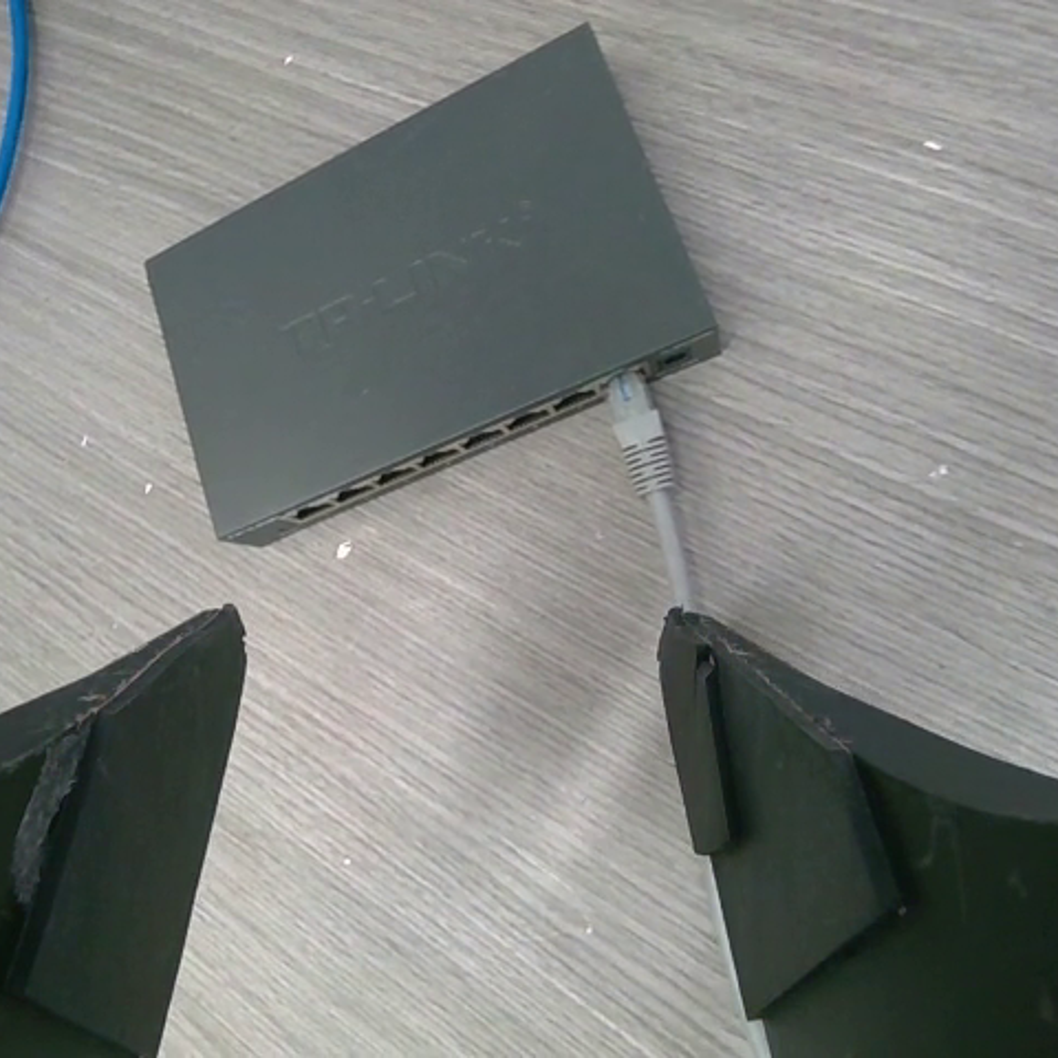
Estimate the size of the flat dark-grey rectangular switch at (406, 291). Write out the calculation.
Real size ≈ 15.5 cm
Edges: (179, 387), (655, 187)
Size in pixels = √((655 - 179)² + (387 - 187)²) = 516 px
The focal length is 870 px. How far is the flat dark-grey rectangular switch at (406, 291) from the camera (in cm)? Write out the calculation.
Depth = focal length · real size / size in pixels = 870 · 15.5 / 516 = 26.1 cm
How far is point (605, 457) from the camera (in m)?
0.25
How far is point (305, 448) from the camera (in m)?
0.26
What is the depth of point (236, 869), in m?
0.28
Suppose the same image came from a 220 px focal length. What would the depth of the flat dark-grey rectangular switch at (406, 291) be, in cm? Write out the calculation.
Depth = focal length · real size / size in pixels = 220 · 15.5 / 516 = 6.6 cm
